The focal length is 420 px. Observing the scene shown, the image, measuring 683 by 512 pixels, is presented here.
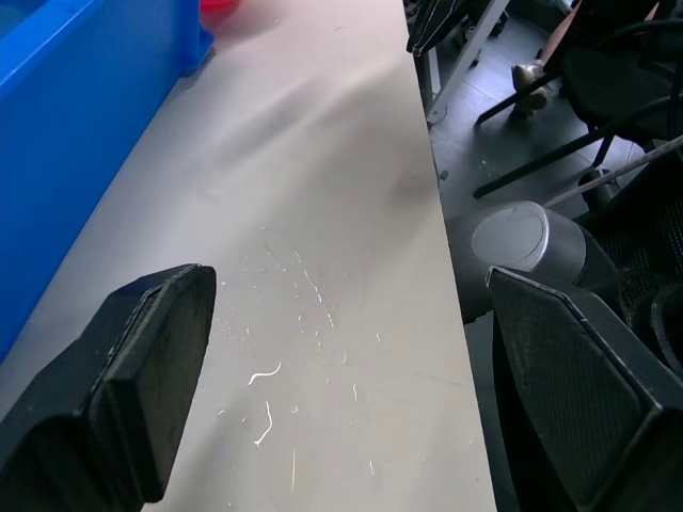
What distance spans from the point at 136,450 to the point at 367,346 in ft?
0.47

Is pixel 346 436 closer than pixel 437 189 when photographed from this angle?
Yes

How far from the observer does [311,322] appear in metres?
0.20

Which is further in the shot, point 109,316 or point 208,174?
point 208,174

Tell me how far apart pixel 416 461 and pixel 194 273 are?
0.432ft

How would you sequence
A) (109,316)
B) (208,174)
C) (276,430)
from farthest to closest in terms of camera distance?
(208,174) > (276,430) > (109,316)

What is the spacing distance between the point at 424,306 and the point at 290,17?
0.836 ft

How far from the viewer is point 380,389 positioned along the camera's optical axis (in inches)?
7.32

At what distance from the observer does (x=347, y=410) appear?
17.7 centimetres

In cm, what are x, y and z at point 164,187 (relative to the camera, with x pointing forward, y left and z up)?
(21.5, 9.2, 3.6)

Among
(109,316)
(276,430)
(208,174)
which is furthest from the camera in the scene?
(208,174)

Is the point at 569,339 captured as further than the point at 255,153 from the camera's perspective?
No

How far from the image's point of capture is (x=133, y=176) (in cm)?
21.4

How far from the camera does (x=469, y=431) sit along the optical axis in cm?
18.2

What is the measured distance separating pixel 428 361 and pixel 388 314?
29 millimetres

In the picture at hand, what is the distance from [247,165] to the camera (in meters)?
0.24

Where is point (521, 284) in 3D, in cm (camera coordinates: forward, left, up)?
(8.5, -3.6, -0.5)

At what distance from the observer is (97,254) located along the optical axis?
0.19 metres

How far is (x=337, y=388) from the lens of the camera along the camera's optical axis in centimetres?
18.1

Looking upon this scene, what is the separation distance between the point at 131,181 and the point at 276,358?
11.8 centimetres

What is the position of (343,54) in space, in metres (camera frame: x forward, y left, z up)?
(0.317, 0.000, 0.154)

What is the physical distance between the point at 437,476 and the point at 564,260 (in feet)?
0.83

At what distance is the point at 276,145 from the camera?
25.1 centimetres
